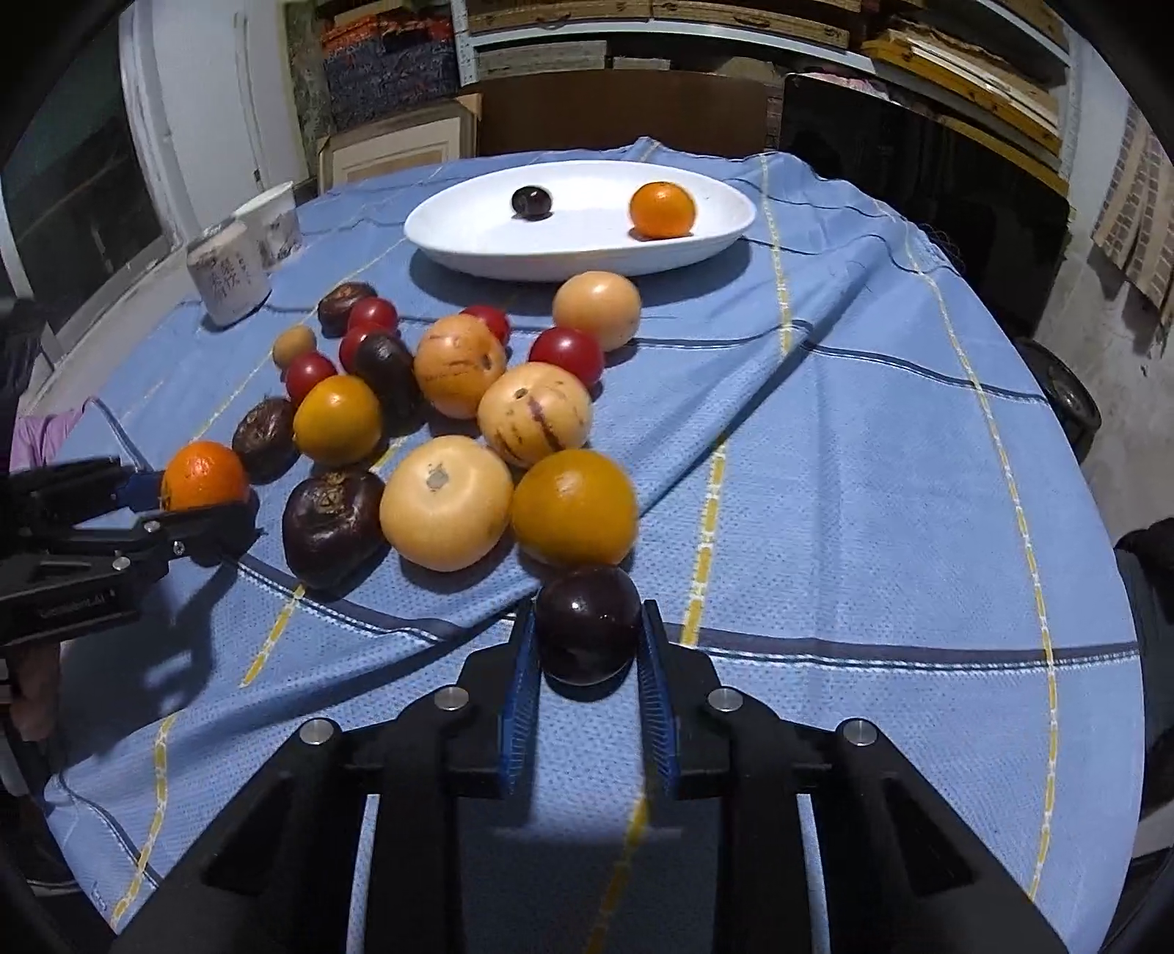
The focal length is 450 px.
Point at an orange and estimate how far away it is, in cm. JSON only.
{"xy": [203, 475], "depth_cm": 13.2}
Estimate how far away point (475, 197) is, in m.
0.329
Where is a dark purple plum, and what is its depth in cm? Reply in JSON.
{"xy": [587, 624], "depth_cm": 10.6}
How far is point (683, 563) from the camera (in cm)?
14.5
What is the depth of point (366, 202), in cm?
45.7
